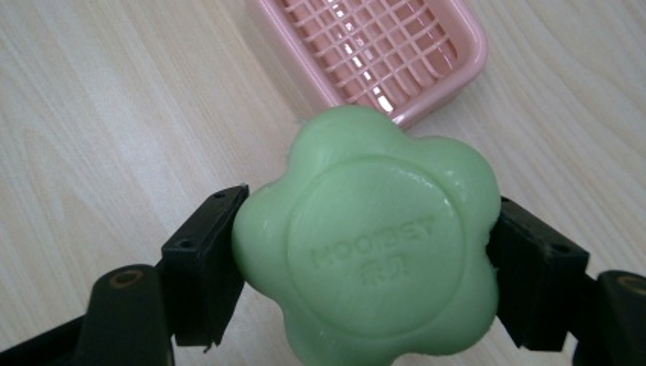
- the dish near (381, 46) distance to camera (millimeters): 176
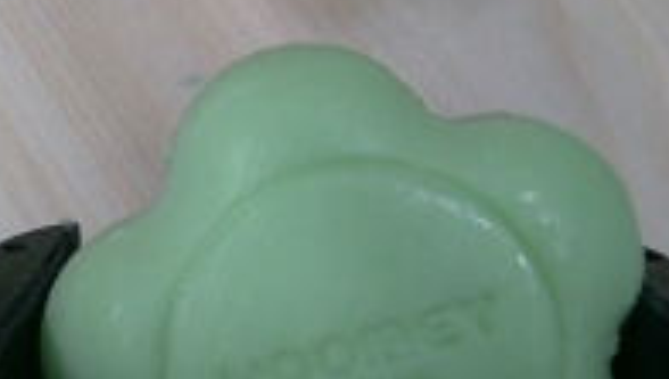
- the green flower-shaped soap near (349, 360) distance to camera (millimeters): 67
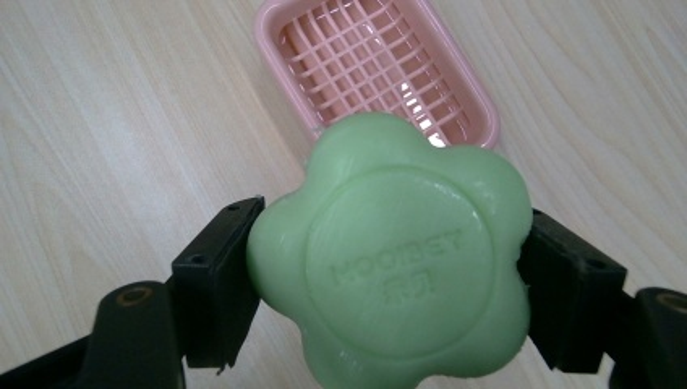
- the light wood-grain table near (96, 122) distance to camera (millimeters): 195
